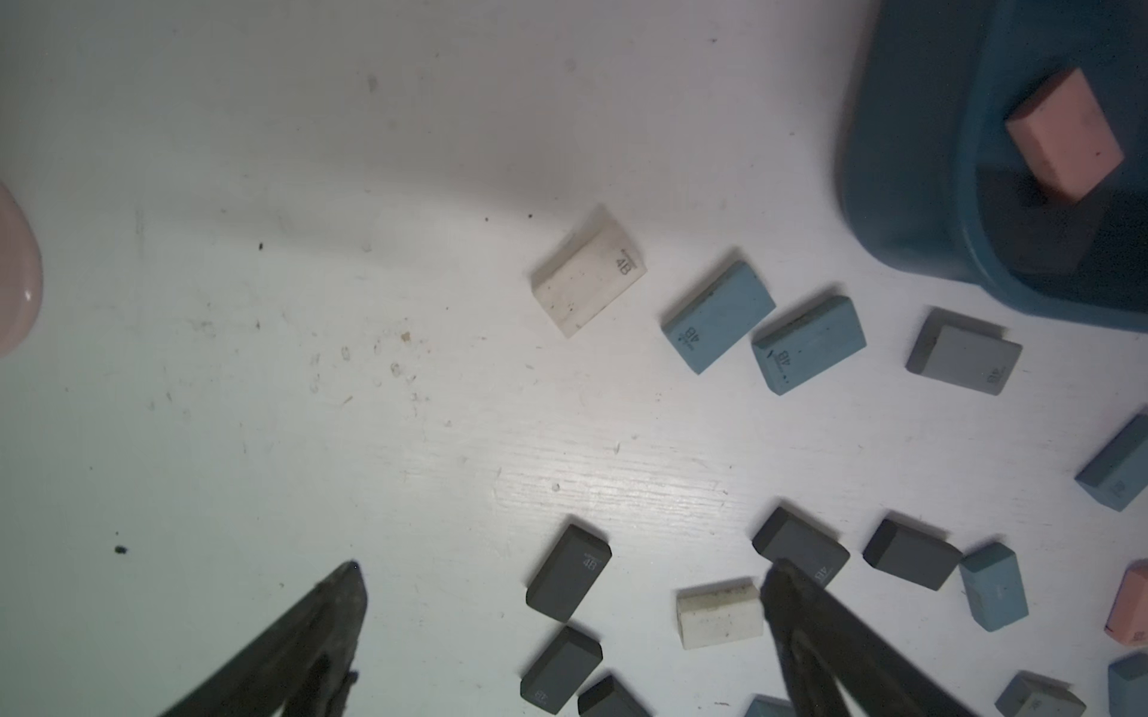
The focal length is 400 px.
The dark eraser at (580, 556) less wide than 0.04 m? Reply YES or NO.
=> YES
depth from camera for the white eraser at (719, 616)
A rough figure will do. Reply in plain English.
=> Close to 0.21 m.
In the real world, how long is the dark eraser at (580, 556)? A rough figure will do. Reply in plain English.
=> Roughly 0.05 m.
